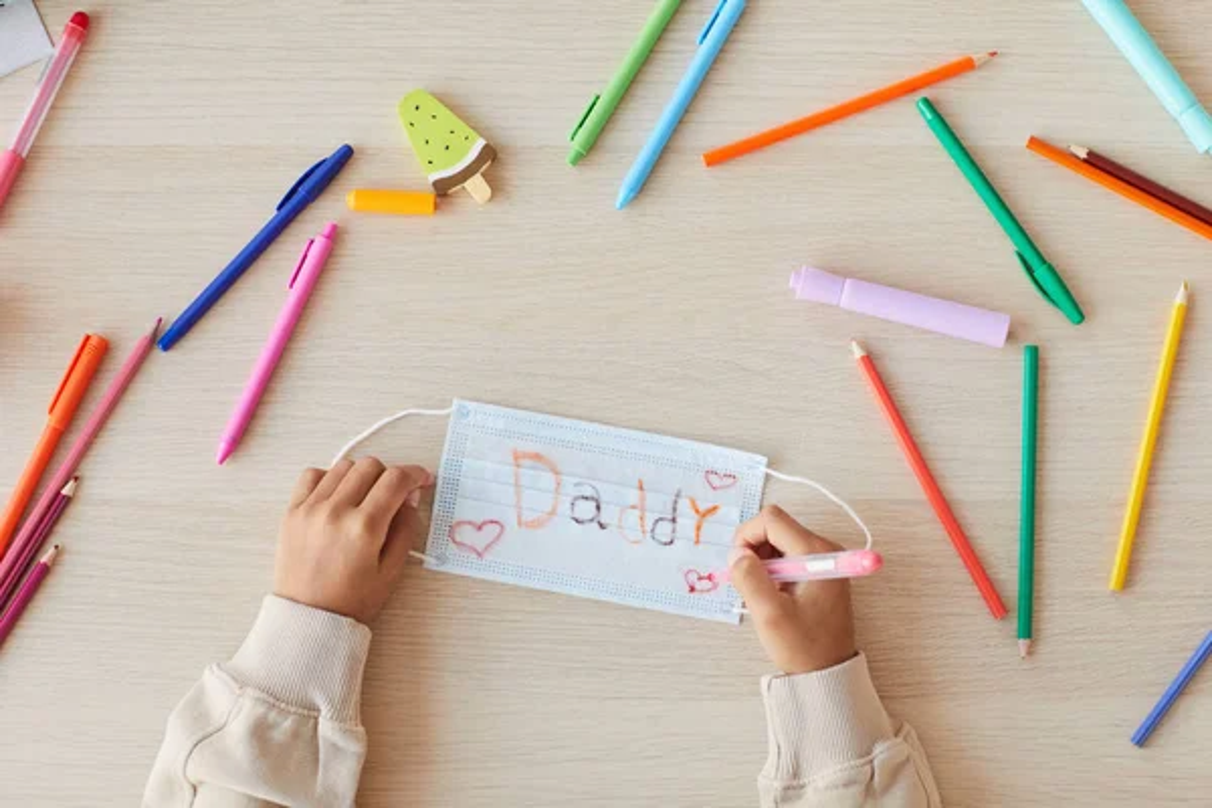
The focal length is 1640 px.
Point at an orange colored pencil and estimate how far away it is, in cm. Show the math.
Position in the image: (845, 110)
Edge pixels: (703, 162), (996, 53)
Size in the image = √((996 - 703)² + (162 - 53)²) = 313 px
Real size ≈ 17.5 cm
Distance from the camera = focal length × real size / size in the image = 1640 × 17.5 / 313 = 91.7 cm
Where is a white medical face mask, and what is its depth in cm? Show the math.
Position in the image: (588, 510)
Edge pixels: (338, 457), (855, 518)
Size in the image = √((855 - 338)² + (518 - 457)²) = 521 px
Real size ≈ 28.8 cm
Distance from the camera = focal length × real size / size in the image = 1640 × 28.8 / 521 = 90.7 cm
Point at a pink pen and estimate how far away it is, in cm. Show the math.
Position in the image: (277, 338)
Edge pixels: (219, 463), (332, 223)
Size in the image = √((332 - 219)² + (463 - 223)²) = 265 px
Real size ≈ 14.7 cm
Distance from the camera = focal length × real size / size in the image = 1640 × 14.7 / 265 = 91.0 cm
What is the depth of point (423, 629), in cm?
89.8
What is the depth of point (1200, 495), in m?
0.910
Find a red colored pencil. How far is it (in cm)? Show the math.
Position in the image: (932, 487)
Edge pixels: (853, 342), (1000, 619)
Size in the image = √((1000 - 853)² + (619 - 342)²) = 314 px
Real size ≈ 17.2 cm
Distance from the camera = focal length × real size / size in the image = 1640 × 17.2 / 314 = 89.8 cm
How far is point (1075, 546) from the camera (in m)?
0.907
